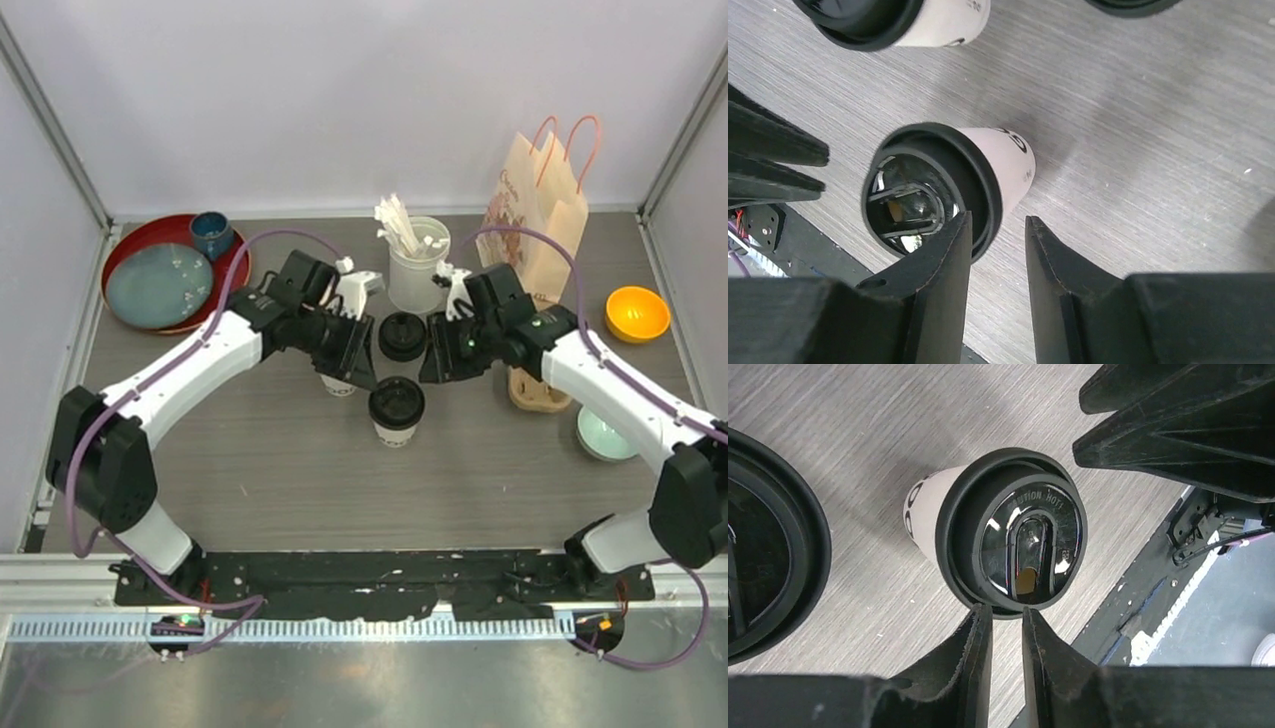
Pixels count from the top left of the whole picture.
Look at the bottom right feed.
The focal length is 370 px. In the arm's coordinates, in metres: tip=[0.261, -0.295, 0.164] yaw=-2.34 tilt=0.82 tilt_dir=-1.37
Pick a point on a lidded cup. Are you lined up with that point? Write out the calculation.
Lidded cup: at (1013, 532)
Where the gripper would land if lowered straight down: (973, 592)
Error right in the image ≈ 0.018 m
Error up in the image ≈ 0.029 m
Image right, in the arm's axes = (cos(yaw), sin(yaw)) = (cos(-2.34), sin(-2.34)) = (-0.696, -0.718)
Image up, in the arm's axes = (-sin(yaw), cos(yaw)) = (0.718, -0.696)
Move = error right × image right + error up × image up = 0.018 × (-0.696, -0.718) + 0.029 × (0.718, -0.696) = (0.008, -0.033) m
Goal = tip + move = (0.261, -0.295) + (0.008, -0.033) = (0.269, -0.328) m
Distance to move = √(0.008² + (-0.033)²) = 0.034 m
Lined up (within 0.02 m)? 0.034 ≥ 0.02, so no
